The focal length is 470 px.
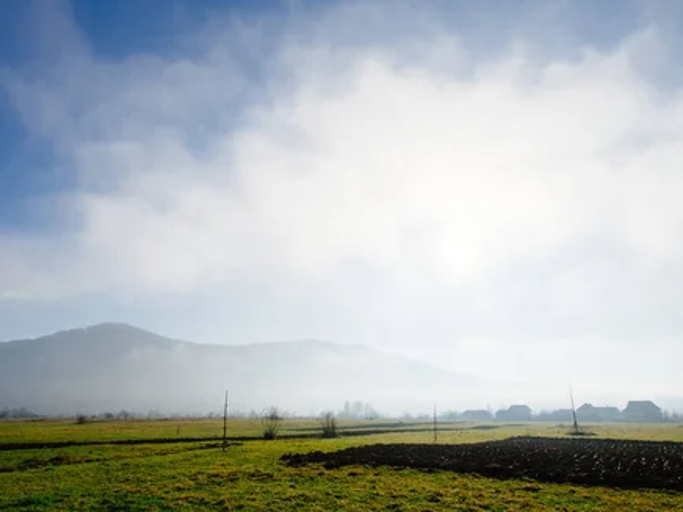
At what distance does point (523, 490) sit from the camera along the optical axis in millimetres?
32883

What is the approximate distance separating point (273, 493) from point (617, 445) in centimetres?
7282

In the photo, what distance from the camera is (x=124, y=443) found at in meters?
71.1

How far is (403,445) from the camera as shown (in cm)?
7108

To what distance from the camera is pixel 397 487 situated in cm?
3346

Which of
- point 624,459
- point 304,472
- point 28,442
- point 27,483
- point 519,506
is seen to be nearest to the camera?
point 519,506

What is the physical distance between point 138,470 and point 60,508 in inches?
612

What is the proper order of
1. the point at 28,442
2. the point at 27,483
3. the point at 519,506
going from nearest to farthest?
the point at 519,506 < the point at 27,483 < the point at 28,442

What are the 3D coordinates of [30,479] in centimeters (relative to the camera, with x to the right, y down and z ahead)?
(-2402, 1743, 3513)

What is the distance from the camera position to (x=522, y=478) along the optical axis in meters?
38.3

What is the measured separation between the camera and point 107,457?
51.5m

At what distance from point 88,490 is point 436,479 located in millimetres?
25447

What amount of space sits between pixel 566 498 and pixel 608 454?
3820 cm

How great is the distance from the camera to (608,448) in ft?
239

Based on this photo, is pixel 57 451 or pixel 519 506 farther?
pixel 57 451

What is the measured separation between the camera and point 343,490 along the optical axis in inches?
1258

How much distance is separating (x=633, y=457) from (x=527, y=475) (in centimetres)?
2632

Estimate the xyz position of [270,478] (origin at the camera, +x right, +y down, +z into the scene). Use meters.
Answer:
(-5.69, 17.73, 36.82)

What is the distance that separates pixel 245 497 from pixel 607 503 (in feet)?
72.1

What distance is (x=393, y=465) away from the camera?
149 ft

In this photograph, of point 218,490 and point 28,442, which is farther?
point 28,442

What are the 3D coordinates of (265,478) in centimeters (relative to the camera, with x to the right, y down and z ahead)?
(-605, 1769, 3671)

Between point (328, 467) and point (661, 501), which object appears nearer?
point (661, 501)
